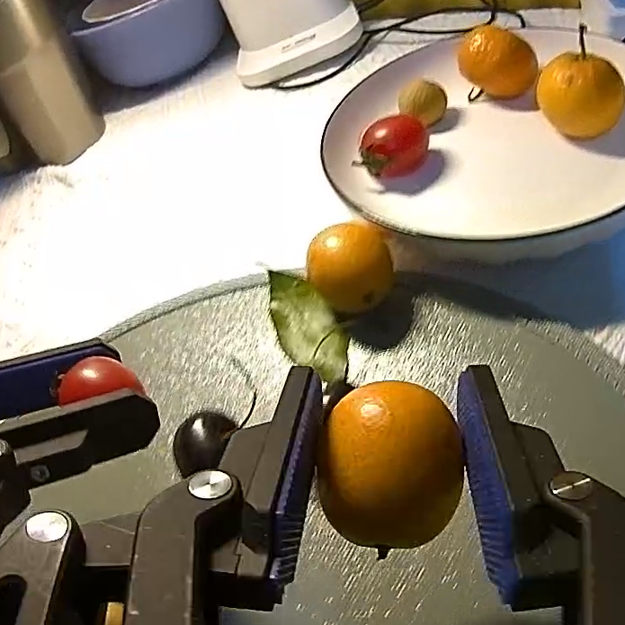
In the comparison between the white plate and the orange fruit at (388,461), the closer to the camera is the orange fruit.
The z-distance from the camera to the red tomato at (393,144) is 10 inches.
